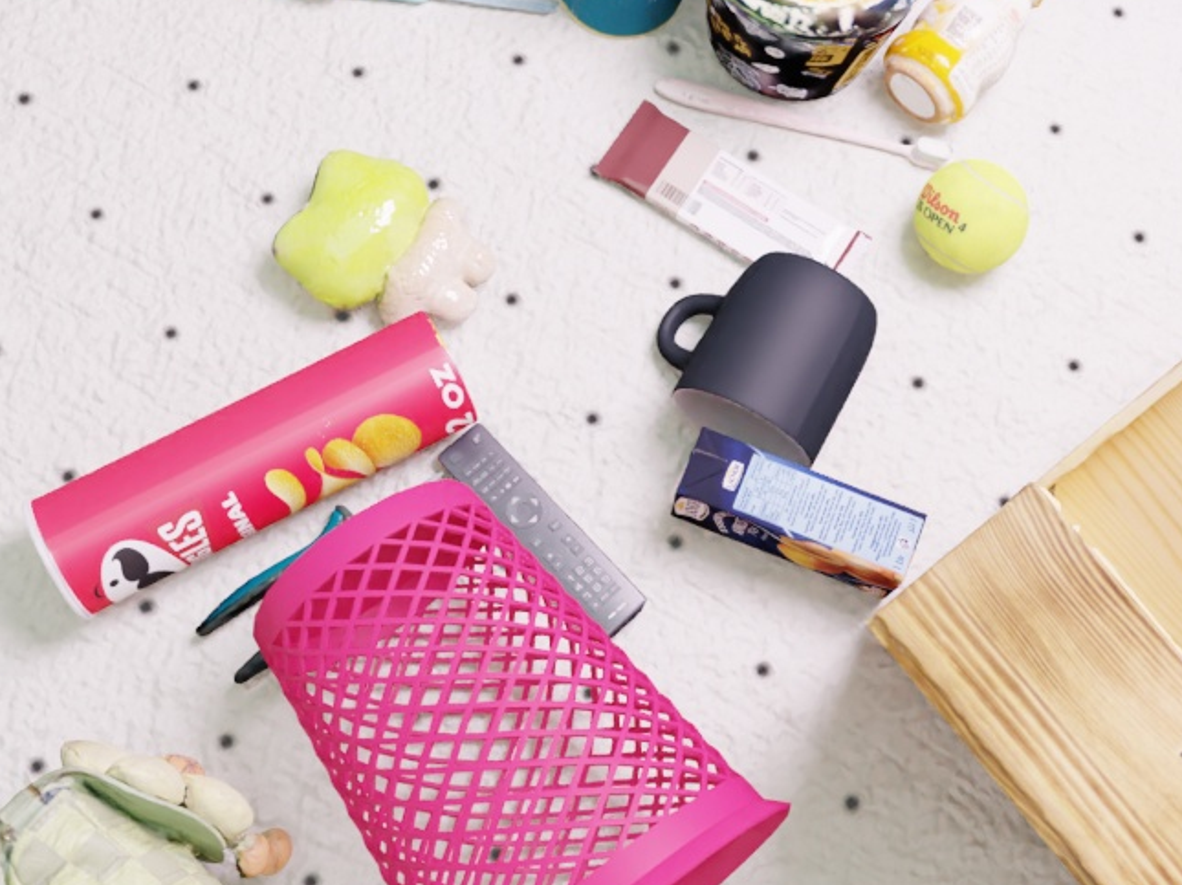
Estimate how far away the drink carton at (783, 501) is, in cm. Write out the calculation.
Edge pixels: (683, 470), (912, 559)
Real span across the line of sight ~ 13.1 cm
Span in pixels = sqrt((912 - 683)**2 + (559 - 470)**2) = 246 px
Focal length ~ 1680 px
Distance from the camera = focal length * real span / span in pixels = 1680 * 13.1 / 246 = 89.5 cm
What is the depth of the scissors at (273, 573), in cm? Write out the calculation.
Edge pixels: (205, 638), (339, 504)
Real span across the line of sight ~ 10.0 cm
Span in pixels = sqrt((339 - 205)**2 + (638 - 504)**2) = 190 px
Distance from the camera = focal length * real span / span in pixels = 1680 * 10.0 / 190 = 88.4 cm
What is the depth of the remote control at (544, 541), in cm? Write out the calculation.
Edge pixels: (455, 440), (629, 625)
Real span across the line of sight ~ 13.6 cm
Span in pixels = sqrt((629 - 455)**2 + (625 - 440)**2) = 254 px
Distance from the camera = focal length * real span / span in pixels = 1680 * 13.6 / 254 = 90.0 cm
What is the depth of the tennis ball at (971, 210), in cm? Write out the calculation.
Edge pixels: (912, 217), (1030, 217)
Real span across the line of sight ~ 6.7 cm
Span in pixels = 1030 - 912 = 118 px
Distance from the camera = focal length * real span / span in pixels = 1680 * 6.7 / 118 = 95.4 cm
